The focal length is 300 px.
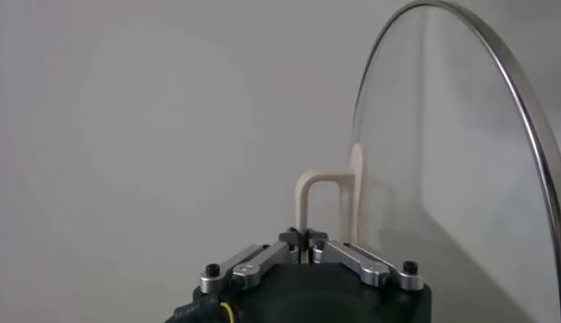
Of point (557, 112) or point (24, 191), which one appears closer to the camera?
point (557, 112)

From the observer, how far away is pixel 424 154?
0.540m

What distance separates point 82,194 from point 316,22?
55.6 cm

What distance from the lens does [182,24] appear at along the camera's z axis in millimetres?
519

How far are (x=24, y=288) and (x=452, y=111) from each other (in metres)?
0.914

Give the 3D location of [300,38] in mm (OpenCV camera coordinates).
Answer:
(35, -212, 517)

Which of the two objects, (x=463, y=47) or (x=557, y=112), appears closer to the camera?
(x=557, y=112)

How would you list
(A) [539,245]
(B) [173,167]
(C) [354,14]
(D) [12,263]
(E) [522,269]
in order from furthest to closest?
(D) [12,263], (B) [173,167], (C) [354,14], (E) [522,269], (A) [539,245]

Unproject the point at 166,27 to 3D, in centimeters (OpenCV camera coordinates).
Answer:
(-19.9, -23.2, 52.1)

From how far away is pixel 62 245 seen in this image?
0.624 meters

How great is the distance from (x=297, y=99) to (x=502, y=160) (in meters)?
0.327

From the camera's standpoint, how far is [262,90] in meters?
0.541

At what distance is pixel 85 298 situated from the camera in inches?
25.81

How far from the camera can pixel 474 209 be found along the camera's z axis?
39.0cm

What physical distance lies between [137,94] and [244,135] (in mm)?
208

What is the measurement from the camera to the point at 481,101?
0.356 m

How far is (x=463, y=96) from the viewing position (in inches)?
15.53

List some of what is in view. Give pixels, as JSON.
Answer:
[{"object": "round glass lid", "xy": [465, 177]}]
